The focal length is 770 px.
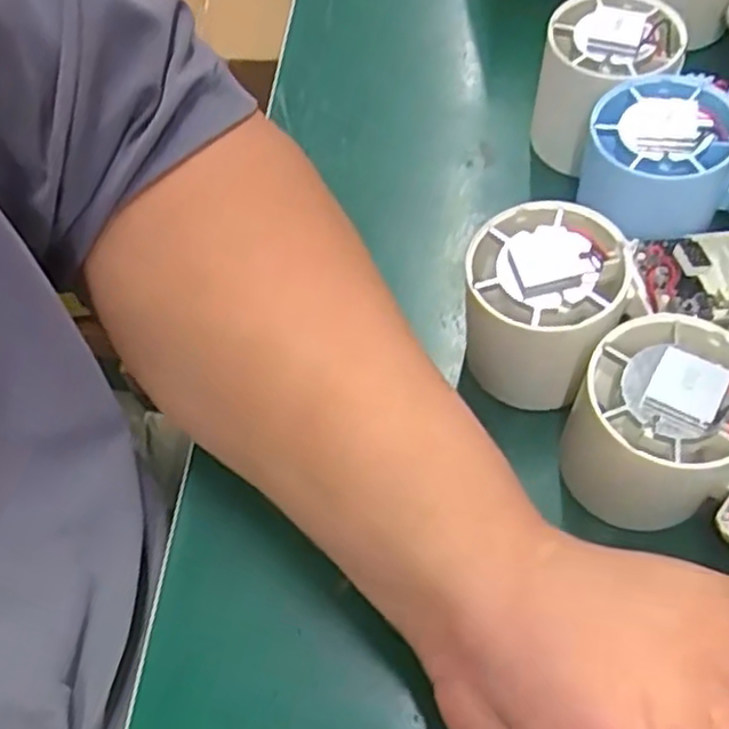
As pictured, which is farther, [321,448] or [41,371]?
[41,371]

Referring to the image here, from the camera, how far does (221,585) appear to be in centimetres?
26.1

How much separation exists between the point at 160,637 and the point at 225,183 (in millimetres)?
153

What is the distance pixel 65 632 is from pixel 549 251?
0.661 feet

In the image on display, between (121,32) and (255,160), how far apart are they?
0.177ft

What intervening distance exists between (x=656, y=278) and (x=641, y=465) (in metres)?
0.066

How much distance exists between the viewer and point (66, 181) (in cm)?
24.6

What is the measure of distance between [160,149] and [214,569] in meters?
0.142

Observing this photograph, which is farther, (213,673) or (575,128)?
(575,128)

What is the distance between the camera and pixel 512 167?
0.357m

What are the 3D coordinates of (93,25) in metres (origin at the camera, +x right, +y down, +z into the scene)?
(-0.078, -0.097, 0.232)

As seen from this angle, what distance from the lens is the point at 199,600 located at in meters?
0.259

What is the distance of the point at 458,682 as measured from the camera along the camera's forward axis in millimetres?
191

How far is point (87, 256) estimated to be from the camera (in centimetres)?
26.1

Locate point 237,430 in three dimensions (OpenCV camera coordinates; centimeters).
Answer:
(-4.0, 2.1, 24.2)

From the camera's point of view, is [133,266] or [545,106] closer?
[133,266]

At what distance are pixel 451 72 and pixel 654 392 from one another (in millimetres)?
230

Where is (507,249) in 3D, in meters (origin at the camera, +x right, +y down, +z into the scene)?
(0.048, -0.038, 0.264)

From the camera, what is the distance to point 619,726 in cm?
15.5

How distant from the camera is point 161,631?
254 mm

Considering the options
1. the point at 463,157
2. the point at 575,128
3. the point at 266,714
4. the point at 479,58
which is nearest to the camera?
the point at 266,714

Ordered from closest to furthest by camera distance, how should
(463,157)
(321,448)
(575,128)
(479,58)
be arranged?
(321,448) < (575,128) < (463,157) < (479,58)

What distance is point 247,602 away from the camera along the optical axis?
258 mm
